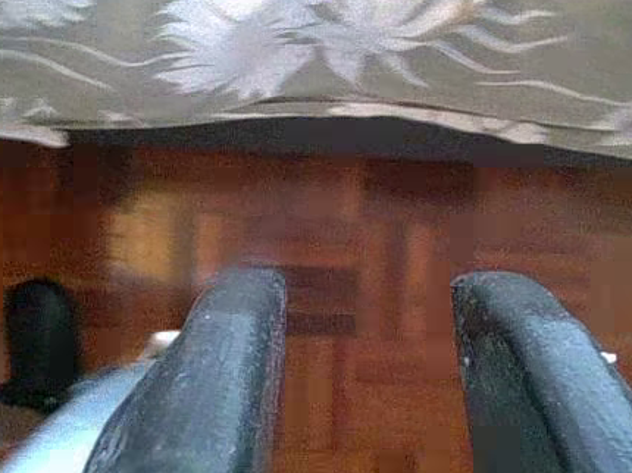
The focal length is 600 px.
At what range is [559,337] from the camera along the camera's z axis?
0.230 feet

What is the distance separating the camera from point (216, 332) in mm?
70

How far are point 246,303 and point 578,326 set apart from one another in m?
0.043

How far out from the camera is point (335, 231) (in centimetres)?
70.8

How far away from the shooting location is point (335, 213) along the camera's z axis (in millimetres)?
708

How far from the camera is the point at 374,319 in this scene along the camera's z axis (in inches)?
28.05

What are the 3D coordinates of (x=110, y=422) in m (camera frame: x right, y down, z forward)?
(-0.021, 0.019, 0.061)

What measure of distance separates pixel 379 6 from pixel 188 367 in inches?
11.29

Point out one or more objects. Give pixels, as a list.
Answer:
- cream bedspread [303, 43]

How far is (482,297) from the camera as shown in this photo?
85 mm

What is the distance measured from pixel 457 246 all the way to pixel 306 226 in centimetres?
18.7

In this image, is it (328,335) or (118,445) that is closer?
(118,445)

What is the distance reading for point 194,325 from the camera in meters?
0.072

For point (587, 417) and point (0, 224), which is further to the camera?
point (0, 224)

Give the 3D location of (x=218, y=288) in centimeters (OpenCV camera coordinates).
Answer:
(-1.4, 0.7, 8.2)

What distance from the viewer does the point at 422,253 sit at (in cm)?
71.4

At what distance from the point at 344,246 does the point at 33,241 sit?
0.365m
